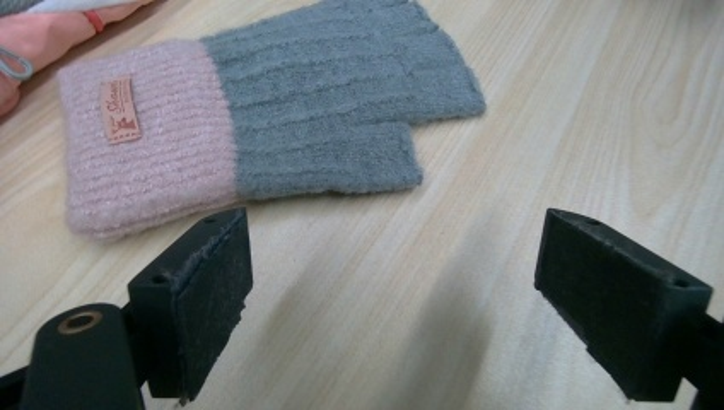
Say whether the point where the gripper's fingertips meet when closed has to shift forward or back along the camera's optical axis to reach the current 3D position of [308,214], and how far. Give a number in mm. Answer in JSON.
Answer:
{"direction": "forward", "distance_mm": 20}

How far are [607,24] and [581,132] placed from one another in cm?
7.7

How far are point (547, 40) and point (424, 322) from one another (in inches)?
5.97

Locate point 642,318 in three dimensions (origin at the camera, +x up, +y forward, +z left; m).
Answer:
(-0.020, 0.065, -0.050)

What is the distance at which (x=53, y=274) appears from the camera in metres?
0.120

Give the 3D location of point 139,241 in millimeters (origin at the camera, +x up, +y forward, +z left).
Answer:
(-12, 126, 76)

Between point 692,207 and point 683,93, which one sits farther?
point 683,93

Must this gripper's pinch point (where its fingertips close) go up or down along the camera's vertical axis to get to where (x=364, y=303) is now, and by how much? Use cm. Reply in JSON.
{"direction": "down", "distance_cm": 2.4}

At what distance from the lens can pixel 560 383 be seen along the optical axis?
11.0 centimetres

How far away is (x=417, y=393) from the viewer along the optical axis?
0.354ft

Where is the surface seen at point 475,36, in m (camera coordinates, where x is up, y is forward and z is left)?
(0.082, 0.180, -0.055)

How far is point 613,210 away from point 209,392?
151mm

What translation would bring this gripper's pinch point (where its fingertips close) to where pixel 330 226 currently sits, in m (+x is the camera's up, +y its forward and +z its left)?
(0.000, 0.018, 0.021)

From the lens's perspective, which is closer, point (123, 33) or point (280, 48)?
point (280, 48)

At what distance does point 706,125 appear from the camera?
0.158m

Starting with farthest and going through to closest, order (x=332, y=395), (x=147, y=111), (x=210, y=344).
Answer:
(x=147, y=111)
(x=332, y=395)
(x=210, y=344)

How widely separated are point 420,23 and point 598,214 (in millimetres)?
113

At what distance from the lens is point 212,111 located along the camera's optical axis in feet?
0.437

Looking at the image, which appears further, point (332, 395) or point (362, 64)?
point (362, 64)

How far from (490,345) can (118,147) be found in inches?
5.33

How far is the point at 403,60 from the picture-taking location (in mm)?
159

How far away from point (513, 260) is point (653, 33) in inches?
6.03

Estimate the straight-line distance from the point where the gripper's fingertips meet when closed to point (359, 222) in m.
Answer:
0.021

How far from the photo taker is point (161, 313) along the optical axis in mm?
61

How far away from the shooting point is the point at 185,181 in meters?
0.120

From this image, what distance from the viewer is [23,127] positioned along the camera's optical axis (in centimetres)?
14.6

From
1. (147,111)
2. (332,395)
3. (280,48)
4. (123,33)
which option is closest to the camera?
(332,395)
